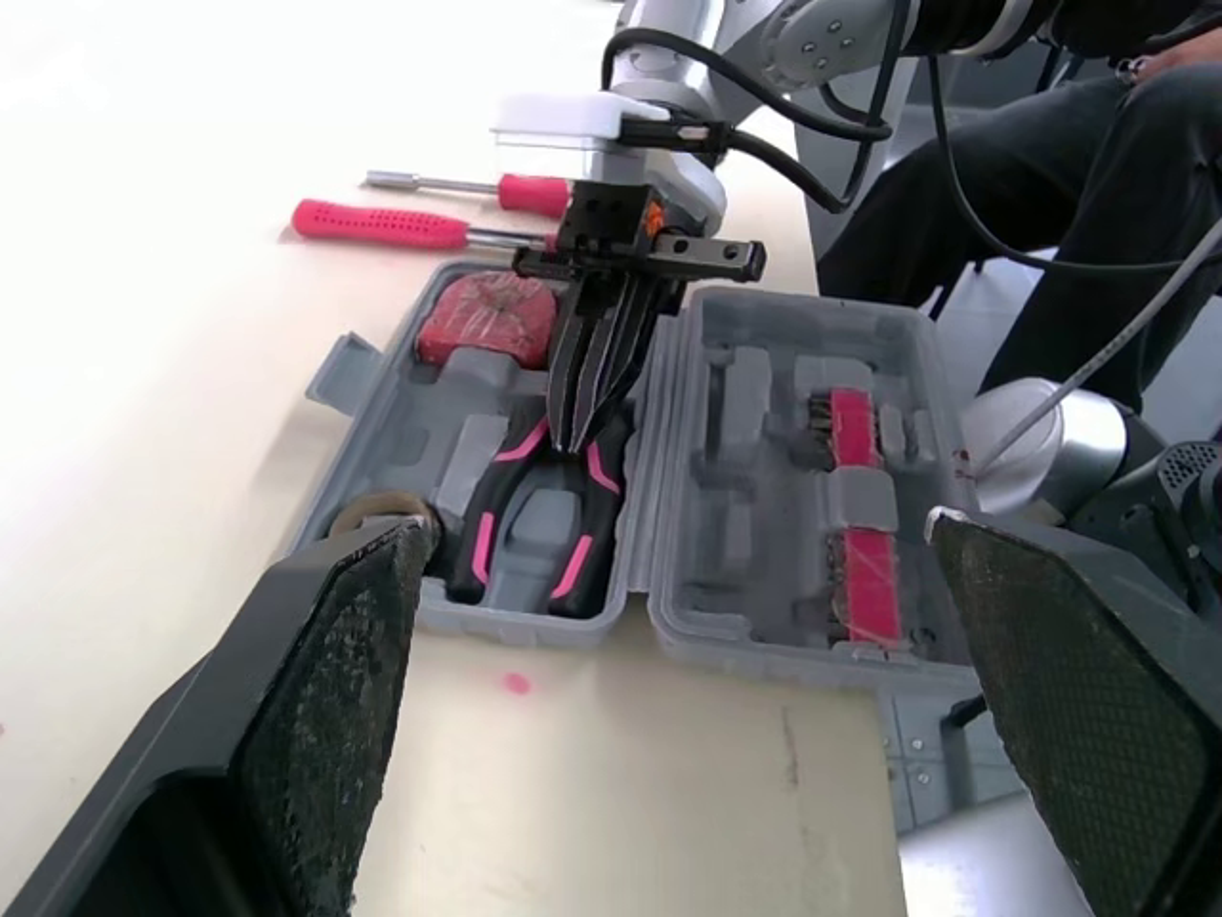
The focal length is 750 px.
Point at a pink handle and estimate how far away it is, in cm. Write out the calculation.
Position in the image: (316, 218)
Opposite edges: (293, 216), (467, 236)
Span in the image = √((467 − 293)² + (236 − 216)²) = 175 px
True span ≈ 10.3 cm
Depth = focal length × true span / span in the image = 750 × 10.3 / 175 = 44.1 cm
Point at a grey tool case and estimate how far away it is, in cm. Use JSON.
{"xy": [732, 514], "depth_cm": 28.2}
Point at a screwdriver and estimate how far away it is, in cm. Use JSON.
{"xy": [520, 191], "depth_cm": 44.1}
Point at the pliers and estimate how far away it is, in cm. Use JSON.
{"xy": [575, 597], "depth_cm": 25.2}
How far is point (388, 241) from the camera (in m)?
0.421
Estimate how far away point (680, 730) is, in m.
0.239
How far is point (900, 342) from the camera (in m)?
0.353
